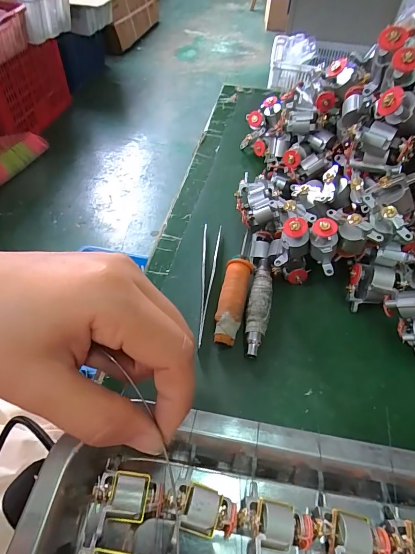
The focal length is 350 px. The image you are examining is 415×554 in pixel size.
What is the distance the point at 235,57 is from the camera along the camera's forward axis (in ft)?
7.344

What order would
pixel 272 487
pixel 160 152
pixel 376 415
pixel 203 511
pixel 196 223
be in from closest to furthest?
1. pixel 203 511
2. pixel 272 487
3. pixel 376 415
4. pixel 196 223
5. pixel 160 152

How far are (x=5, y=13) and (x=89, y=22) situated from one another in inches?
24.60

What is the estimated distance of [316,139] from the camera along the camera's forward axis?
273 millimetres

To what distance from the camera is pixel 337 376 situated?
0.218m

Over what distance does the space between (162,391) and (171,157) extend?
1.649 metres

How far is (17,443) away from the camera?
37.5 centimetres

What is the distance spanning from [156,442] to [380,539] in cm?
11.4

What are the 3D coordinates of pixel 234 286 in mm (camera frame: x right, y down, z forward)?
(18, 7, 229)

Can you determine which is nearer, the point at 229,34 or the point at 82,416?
the point at 82,416

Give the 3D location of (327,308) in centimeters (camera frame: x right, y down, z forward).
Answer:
(8.7, 2.3, 25.1)

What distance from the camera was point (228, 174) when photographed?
1.118ft

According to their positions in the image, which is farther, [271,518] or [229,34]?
[229,34]

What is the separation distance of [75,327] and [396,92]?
188mm

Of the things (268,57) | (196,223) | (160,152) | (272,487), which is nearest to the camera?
(272,487)

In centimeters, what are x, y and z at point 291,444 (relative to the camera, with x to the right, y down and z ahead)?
(4.2, 8.5, 17.5)

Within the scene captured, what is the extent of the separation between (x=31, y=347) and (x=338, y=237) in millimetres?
172

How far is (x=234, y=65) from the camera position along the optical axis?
223.4 cm

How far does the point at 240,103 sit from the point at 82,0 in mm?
1959

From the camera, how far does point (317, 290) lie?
0.850 feet

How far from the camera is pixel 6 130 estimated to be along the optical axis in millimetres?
1735

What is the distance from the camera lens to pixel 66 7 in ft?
5.878

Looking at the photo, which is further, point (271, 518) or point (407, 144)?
point (407, 144)
